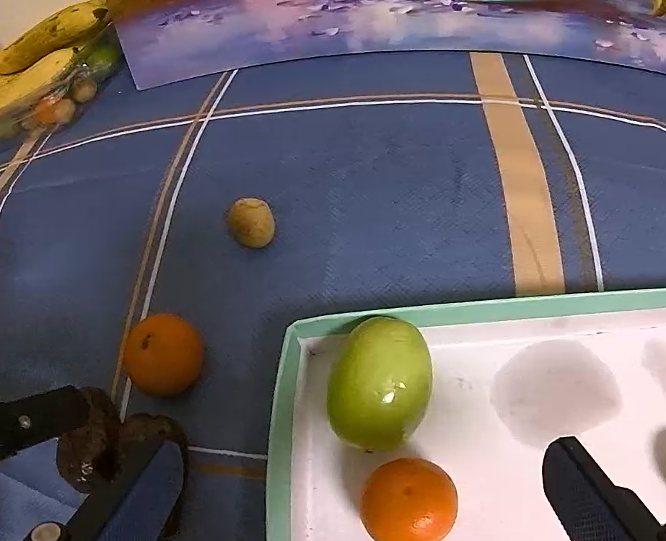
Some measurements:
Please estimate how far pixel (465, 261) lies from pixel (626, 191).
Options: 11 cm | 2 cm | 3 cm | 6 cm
11 cm
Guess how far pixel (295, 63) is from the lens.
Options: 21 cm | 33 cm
33 cm
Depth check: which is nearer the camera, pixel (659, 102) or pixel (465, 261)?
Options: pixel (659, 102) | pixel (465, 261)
pixel (465, 261)
